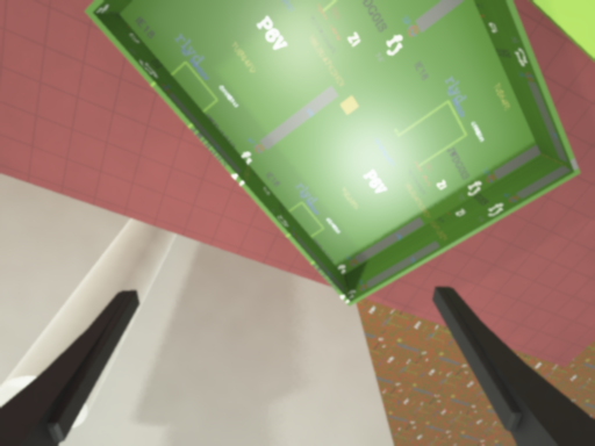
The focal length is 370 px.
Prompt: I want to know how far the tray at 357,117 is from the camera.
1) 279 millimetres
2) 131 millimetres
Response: 1

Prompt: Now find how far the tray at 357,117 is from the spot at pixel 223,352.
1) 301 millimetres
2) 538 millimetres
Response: 2

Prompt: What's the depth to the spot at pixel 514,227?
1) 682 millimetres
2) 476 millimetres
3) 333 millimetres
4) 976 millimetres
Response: 3

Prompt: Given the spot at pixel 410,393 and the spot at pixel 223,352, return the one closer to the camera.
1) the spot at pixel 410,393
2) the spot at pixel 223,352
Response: 2

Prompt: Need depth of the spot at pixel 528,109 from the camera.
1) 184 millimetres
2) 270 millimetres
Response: 2

